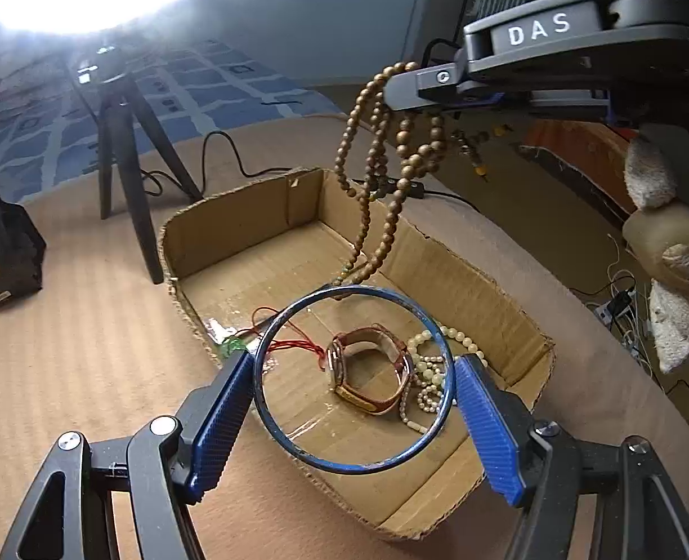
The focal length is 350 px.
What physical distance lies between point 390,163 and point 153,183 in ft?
1.042

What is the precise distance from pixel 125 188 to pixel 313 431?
23.4cm

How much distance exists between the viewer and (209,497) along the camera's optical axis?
16.7cm

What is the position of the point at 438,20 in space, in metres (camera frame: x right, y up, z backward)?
(0.570, 1.579, -1.627)

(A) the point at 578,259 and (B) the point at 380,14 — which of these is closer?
(A) the point at 578,259

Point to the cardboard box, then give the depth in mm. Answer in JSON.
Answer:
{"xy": [469, 273], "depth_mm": 244}

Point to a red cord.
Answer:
(295,343)

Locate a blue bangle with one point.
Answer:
(352,380)

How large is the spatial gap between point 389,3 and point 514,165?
111.2cm

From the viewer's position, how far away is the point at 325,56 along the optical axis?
1511mm

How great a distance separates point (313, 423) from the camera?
0.207 metres

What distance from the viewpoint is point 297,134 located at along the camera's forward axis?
47.9 centimetres

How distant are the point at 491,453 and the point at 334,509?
0.461 feet

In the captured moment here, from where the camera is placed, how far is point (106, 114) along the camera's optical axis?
0.203m

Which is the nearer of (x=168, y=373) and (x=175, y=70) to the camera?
(x=168, y=373)

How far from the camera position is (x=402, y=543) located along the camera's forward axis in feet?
0.537

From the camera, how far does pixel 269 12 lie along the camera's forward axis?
1.182m

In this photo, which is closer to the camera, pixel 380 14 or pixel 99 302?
pixel 99 302

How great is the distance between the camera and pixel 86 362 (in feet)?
0.678

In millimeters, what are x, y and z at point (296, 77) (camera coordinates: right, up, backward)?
(-246, 1017, -1526)

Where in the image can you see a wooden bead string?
[408,170]
